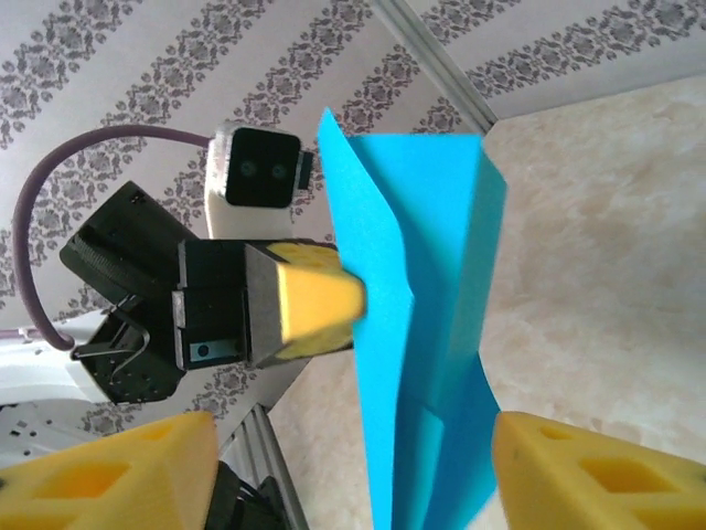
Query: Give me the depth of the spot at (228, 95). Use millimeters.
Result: approx. 731 millimeters
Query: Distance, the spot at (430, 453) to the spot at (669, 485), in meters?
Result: approx. 0.100 meters
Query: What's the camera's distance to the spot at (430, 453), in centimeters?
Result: approx. 15.5 centimeters
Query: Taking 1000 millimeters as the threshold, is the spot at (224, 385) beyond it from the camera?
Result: no
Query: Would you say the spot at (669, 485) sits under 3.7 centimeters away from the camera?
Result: no
